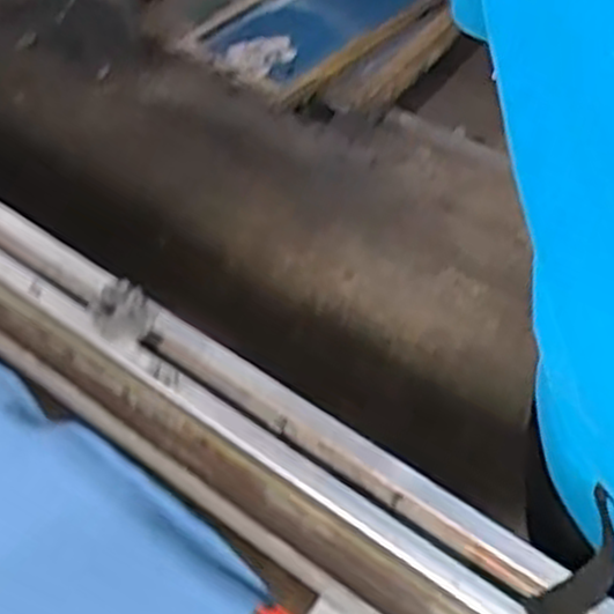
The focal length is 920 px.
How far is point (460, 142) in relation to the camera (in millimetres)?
1999

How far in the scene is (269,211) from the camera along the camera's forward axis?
2.077 meters

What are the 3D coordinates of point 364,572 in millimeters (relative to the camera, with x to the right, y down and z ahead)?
(37, 166, 590)

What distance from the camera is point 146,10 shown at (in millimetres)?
2309

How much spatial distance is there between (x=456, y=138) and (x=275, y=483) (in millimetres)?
1475

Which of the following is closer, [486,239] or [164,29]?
[486,239]

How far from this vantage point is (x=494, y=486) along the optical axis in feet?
4.657

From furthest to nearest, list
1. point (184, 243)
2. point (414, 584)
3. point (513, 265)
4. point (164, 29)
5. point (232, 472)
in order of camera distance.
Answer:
1. point (164, 29)
2. point (184, 243)
3. point (513, 265)
4. point (232, 472)
5. point (414, 584)

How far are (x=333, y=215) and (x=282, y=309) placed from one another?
0.279 metres

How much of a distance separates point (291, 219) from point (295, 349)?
37.1 centimetres

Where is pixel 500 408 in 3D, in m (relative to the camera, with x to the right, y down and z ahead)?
(0.322, 0.170, 1.525)

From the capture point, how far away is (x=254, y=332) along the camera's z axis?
1837mm

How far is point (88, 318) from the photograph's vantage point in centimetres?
71.7

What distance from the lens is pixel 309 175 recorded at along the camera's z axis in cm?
215.6

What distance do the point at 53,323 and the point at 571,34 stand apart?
1.758 ft

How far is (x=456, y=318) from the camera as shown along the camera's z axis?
1.740 metres

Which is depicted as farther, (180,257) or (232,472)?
(180,257)

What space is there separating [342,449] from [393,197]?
1438mm

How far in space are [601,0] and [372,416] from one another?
137.0 centimetres

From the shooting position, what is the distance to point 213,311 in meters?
1.869

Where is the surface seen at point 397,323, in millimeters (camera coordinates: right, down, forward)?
(174, 31, 1771)

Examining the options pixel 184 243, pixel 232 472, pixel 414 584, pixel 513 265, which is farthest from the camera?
pixel 184 243
